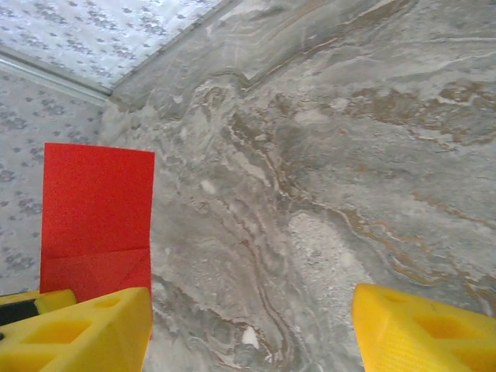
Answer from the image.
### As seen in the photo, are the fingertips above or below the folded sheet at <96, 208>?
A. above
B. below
B

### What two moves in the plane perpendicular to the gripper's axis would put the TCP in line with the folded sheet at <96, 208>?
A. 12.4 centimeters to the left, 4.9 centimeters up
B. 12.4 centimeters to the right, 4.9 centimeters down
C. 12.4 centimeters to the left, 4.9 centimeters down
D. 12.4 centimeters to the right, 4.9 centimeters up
C

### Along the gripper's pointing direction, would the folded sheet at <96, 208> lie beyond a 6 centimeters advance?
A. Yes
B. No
A

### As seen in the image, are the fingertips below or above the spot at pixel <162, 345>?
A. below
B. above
B

